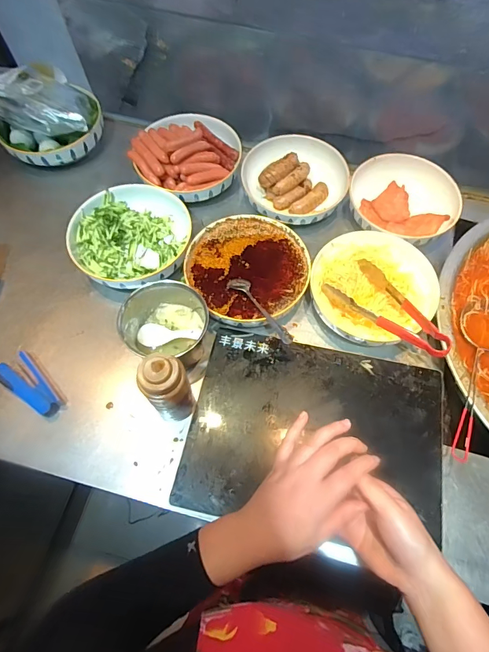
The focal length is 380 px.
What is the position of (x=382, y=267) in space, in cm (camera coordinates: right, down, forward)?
(27.1, -11.5, 74.2)

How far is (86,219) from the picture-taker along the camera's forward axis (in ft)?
2.476

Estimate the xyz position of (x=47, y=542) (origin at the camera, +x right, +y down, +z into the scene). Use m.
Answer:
(-0.526, 0.581, 1.049)

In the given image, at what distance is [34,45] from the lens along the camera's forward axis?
112.5 centimetres

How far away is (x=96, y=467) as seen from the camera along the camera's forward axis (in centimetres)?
60.6

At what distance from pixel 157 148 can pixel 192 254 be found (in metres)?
0.245

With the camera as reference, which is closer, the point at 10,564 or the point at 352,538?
the point at 352,538

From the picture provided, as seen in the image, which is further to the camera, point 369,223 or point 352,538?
point 369,223

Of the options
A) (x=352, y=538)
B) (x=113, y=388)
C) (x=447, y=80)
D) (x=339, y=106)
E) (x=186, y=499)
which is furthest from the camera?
(x=447, y=80)

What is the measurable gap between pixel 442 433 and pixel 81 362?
0.627 m

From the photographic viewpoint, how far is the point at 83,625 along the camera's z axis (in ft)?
1.238

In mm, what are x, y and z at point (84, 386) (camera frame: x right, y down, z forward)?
(-276, 104, 675)

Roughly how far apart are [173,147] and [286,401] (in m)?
0.543

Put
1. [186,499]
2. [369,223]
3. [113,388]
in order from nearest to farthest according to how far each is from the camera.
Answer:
1. [186,499]
2. [113,388]
3. [369,223]

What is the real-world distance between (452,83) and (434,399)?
2.733 ft

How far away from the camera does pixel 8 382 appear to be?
65.6cm

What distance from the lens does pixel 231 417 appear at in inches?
24.39

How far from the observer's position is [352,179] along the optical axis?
0.799 meters

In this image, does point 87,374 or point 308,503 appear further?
point 87,374

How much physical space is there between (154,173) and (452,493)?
2.596 feet

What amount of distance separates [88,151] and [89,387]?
53.9 centimetres

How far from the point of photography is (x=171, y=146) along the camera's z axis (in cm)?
77.0

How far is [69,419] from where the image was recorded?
64.2 cm
